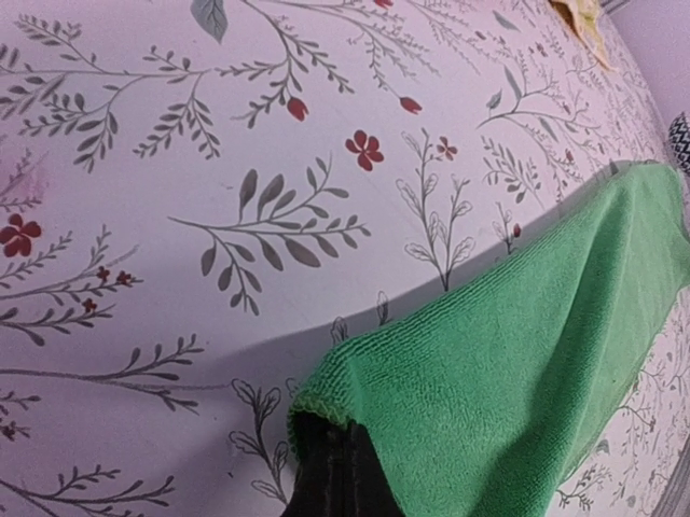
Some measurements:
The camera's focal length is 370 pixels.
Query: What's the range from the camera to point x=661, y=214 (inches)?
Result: Looks like 11.3 inches.
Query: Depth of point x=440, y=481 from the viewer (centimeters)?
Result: Estimated at 11.9 centimeters.
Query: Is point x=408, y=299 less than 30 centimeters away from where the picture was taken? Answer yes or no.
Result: Yes.
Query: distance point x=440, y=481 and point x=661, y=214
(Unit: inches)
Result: Estimated: 14.6 inches.
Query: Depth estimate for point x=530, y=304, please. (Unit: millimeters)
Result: The depth is 155 millimeters.
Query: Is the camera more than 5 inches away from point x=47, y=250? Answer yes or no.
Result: No.
